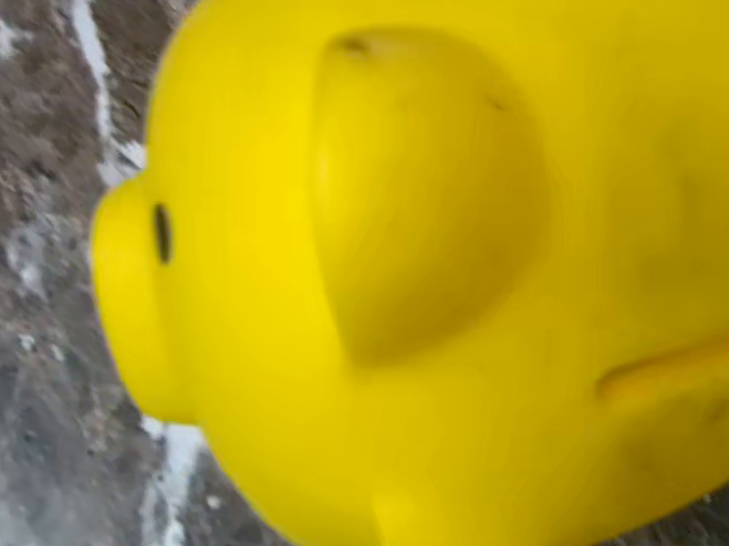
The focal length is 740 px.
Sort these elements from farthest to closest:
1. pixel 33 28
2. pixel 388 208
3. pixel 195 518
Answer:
pixel 33 28, pixel 195 518, pixel 388 208

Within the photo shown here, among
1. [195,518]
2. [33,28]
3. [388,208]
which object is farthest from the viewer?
[33,28]

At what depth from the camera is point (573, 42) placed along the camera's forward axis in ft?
0.259

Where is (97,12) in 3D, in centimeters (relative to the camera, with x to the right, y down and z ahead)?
(-7.4, -7.0, 22.0)

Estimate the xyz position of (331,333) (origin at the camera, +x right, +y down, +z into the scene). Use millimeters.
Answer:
(-3, 5, 77)

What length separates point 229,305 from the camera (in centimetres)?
8.2

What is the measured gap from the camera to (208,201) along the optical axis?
8.3cm

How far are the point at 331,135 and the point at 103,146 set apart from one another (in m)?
0.151

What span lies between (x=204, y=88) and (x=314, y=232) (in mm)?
25

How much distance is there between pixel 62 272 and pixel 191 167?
123 millimetres

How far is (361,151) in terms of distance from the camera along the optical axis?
0.228 feet

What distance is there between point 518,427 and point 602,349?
1.2 centimetres

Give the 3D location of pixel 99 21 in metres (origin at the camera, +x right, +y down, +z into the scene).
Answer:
(-0.073, -0.067, 0.219)

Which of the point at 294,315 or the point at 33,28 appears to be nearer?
the point at 294,315

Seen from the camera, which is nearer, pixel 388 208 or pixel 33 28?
pixel 388 208

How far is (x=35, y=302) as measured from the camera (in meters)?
0.193

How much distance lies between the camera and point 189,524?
17.5 centimetres

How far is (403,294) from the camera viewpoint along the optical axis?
7.4 cm

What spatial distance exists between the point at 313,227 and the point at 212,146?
0.69 inches

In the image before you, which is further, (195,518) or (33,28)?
(33,28)

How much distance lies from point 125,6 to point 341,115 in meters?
0.174

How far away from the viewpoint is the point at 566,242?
0.255 feet

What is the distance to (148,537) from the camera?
0.175 metres
